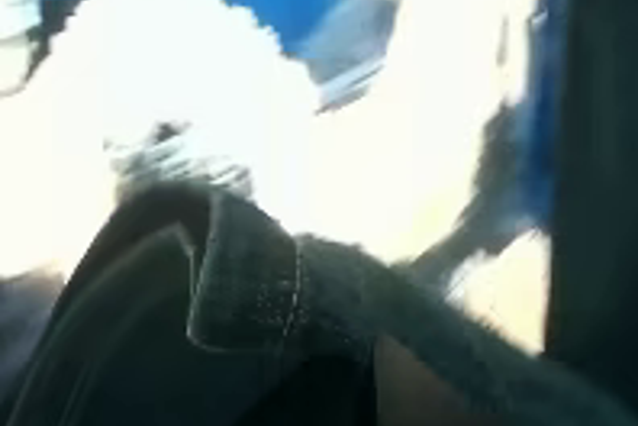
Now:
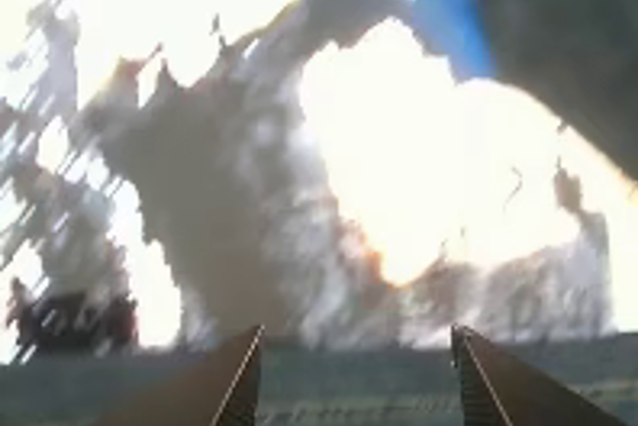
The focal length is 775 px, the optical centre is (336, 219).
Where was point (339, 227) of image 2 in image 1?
out of view
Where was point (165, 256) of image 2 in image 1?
out of view
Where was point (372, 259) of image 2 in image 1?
out of view
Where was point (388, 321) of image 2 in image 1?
out of view
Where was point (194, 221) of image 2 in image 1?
out of view
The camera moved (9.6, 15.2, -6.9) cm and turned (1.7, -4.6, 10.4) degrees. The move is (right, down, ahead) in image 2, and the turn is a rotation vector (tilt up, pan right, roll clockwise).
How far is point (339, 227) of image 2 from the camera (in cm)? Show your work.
Match in image 1: out of view, so can't triangulate
Depth ≈ 39.4 cm
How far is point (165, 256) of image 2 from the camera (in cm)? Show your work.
Match in image 1: out of view, so can't triangulate
Depth ≈ 35.7 cm
